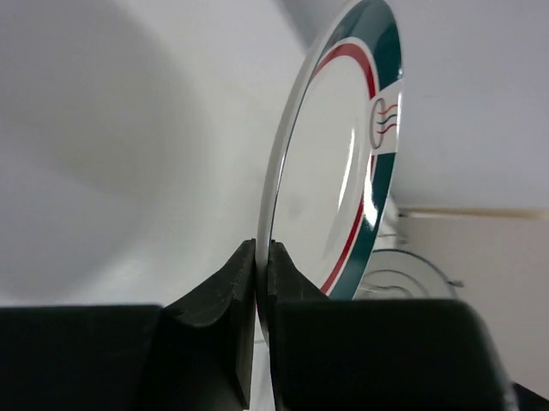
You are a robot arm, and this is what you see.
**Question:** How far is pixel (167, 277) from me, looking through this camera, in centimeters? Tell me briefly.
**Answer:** Pixel (167, 277) appears at a camera distance of 27.2 centimeters.

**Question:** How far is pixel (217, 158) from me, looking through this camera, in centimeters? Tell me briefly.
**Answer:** Pixel (217, 158) appears at a camera distance of 31.7 centimeters.

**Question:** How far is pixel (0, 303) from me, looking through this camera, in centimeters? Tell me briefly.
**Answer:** Pixel (0, 303) appears at a camera distance of 17.7 centimeters.

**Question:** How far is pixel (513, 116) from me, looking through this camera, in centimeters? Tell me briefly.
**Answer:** Pixel (513, 116) appears at a camera distance of 62.6 centimeters.

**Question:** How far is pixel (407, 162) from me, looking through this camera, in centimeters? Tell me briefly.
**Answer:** Pixel (407, 162) appears at a camera distance of 89.6 centimeters.

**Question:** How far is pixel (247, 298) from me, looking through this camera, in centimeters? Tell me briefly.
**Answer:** Pixel (247, 298) appears at a camera distance of 9.5 centimeters.

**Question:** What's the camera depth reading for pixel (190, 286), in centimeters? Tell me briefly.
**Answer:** The distance between the lens and pixel (190, 286) is 29.5 centimeters.

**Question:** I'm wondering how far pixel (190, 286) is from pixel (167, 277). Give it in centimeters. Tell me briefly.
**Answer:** The estimated distance from pixel (190, 286) to pixel (167, 277) is 2.9 centimeters.

